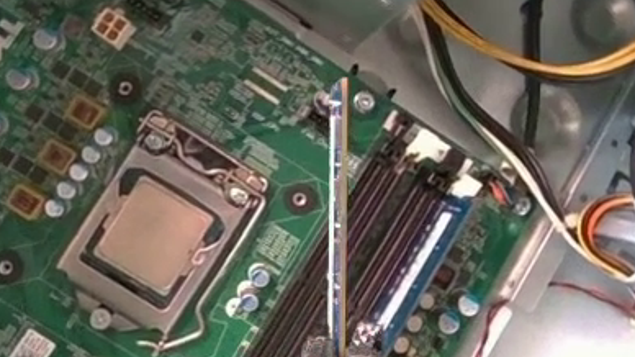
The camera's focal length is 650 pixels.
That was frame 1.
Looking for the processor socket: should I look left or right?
left
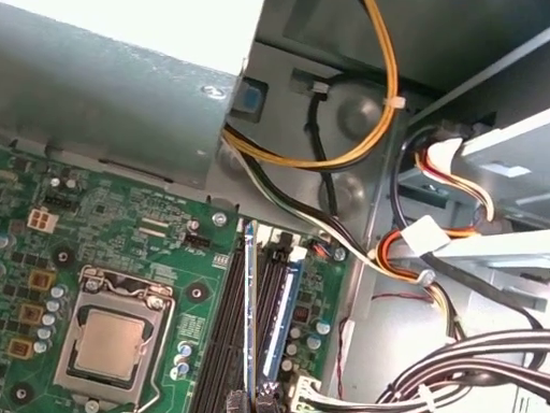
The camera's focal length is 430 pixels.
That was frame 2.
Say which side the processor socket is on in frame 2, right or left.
left
